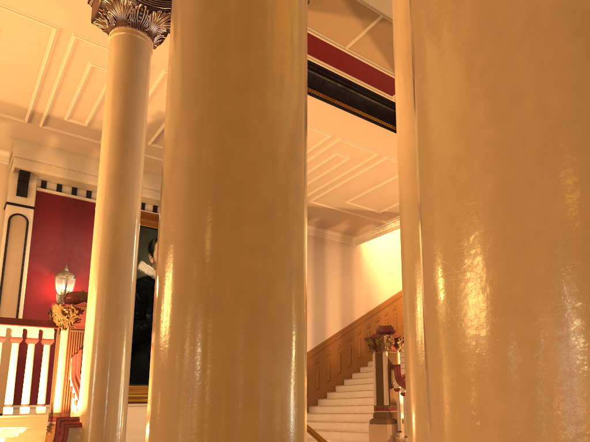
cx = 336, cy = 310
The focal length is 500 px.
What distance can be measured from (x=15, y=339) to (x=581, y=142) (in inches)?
208

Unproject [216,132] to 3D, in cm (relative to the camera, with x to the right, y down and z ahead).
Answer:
(-26, -39, 109)

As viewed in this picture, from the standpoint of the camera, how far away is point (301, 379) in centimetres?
110

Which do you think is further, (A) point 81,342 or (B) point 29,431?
(A) point 81,342

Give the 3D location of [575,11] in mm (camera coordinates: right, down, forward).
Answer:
(193, -243, 408)

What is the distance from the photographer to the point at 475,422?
1.38 ft

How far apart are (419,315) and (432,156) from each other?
3.64 ft

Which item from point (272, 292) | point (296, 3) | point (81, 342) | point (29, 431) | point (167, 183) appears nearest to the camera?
point (272, 292)

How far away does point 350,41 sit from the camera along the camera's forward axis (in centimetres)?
571

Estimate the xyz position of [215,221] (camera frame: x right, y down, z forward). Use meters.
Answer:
(-0.25, -0.18, 1.05)

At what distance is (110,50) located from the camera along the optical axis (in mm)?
4364

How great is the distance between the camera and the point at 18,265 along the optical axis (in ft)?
25.5

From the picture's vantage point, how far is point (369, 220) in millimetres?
11587

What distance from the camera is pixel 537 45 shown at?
1.37 feet

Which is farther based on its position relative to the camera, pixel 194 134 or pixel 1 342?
pixel 1 342

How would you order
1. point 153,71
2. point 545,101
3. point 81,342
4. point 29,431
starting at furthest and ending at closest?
point 153,71, point 81,342, point 29,431, point 545,101

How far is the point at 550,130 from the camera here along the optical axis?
1.31 ft

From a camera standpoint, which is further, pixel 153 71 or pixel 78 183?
pixel 78 183

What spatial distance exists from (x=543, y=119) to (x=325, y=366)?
11237 millimetres

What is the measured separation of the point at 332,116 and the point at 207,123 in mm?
6760

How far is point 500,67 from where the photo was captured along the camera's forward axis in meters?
0.44

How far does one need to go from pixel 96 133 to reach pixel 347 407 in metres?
6.56

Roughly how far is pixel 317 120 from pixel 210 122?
269 inches
